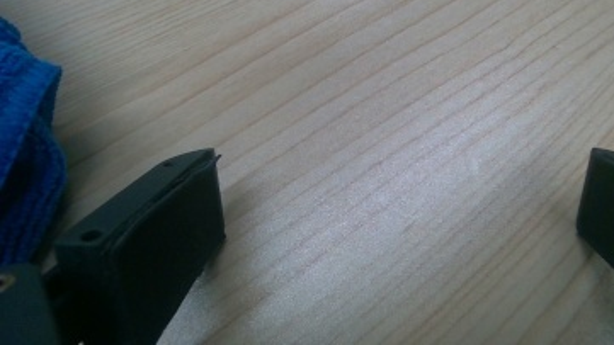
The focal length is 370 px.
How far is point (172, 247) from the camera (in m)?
0.067
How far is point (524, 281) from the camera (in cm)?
9.1
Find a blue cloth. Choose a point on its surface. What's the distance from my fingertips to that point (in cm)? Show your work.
Where the fingertips would meet: pixel (392, 165), depth ≈ 11.4 cm
Blue cloth: pixel (31, 153), depth ≈ 8.8 cm
Ahead = object depth - fingertip depth = 8.8 - 11.4 = -2.6 cm
Right of the fingertips ≈ -8.9 cm
Down from the fingertips ≈ -0.4 cm
Total distance = √(ahead² + right² + down²) = √((-2.6)² + (-8.9)² + (-0.4)²) = 9.3 cm
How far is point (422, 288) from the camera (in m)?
0.091
